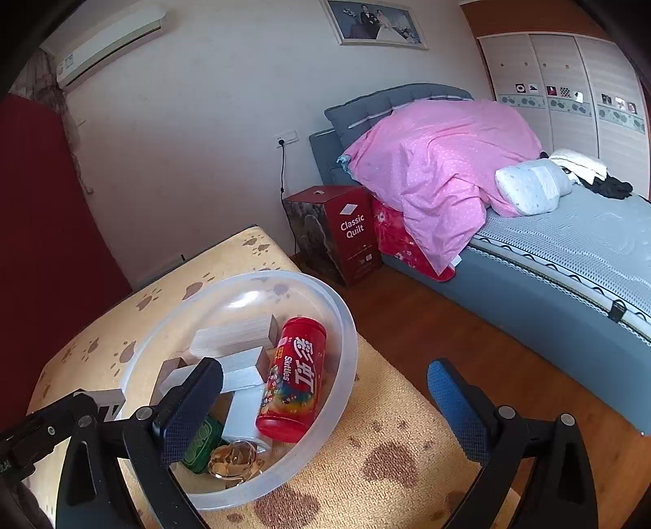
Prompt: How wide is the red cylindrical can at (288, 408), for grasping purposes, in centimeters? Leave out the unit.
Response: 3.2

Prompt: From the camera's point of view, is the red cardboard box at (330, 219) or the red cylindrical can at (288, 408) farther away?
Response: red cardboard box

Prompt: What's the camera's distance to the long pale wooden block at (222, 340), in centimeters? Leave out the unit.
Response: 21.4

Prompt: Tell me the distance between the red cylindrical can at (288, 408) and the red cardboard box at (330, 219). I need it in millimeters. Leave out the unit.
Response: 1168

